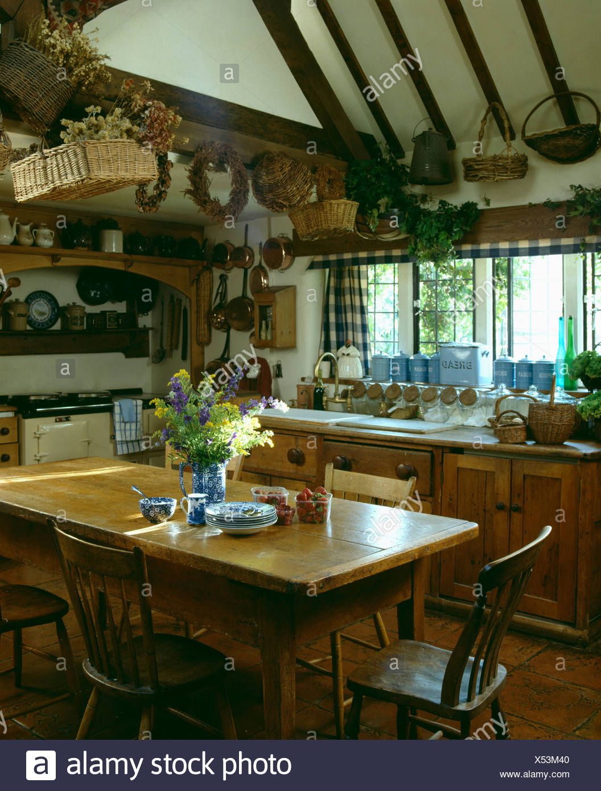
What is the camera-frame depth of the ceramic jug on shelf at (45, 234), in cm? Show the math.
Edge pixels: (44, 223), (44, 247)
Actual size across the view ≈ 20.5 cm
Apparent size = 247 − 223 = 24 px
Focal length ≈ 750 px
Distance from the camera = focal length × actual size ÷ apparent size = 750 × 20.5 ÷ 24 = 640.6 cm
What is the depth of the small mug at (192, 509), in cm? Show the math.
Edge pixels: (193, 493), (193, 525)
Actual size across the view ≈ 11.9 cm
Apparent size = 525 − 493 = 32 px
Distance from the camera = focal length × actual size ÷ apparent size = 750 × 11.9 ÷ 32 = 278.9 cm
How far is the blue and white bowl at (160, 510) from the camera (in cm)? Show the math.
Edge pixels: (138, 506), (176, 506)
Actual size across the view ≈ 14.0 cm
Apparent size = 176 − 138 = 38 px
Distance from the camera = focal length × actual size ÷ apparent size = 750 × 14.0 ÷ 38 = 276.3 cm
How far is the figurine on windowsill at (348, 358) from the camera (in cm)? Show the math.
Edge pixels: (348, 339), (352, 378)
Actual size across the view ≈ 30.8 cm
Apparent size = √((352 − 348)² + (378 − 339)²) = 39 px
Distance from the camera = focal length × actual size ÷ apparent size = 750 × 30.8 ÷ 39 = 592.3 cm
